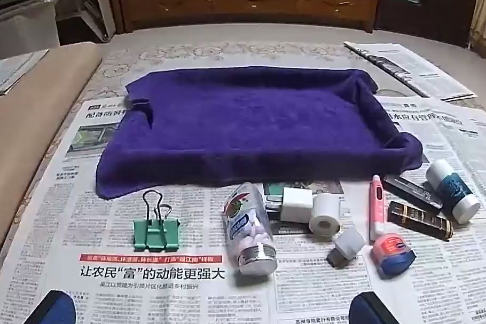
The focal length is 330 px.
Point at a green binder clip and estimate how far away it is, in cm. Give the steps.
Pixel: (157, 233)
Edge pixels: (134, 220), (178, 220)
Apparent size = 178 - 134 = 44 px
Physical size: about 4.1 cm
Depth = focal length * physical size / apparent size = 330 * 4.1 / 44 = 30.7 cm
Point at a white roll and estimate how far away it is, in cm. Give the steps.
Pixel: (326, 204)
Edge pixels: (324, 193), (324, 236)
Apparent size = 236 - 193 = 43 px
Physical size: about 4.0 cm
Depth = focal length * physical size / apparent size = 330 * 4.0 / 43 = 30.7 cm
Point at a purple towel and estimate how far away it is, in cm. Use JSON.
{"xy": [210, 127], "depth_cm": 41.9}
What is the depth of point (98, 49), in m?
0.613
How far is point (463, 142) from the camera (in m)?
0.396
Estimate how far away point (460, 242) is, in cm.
28.1
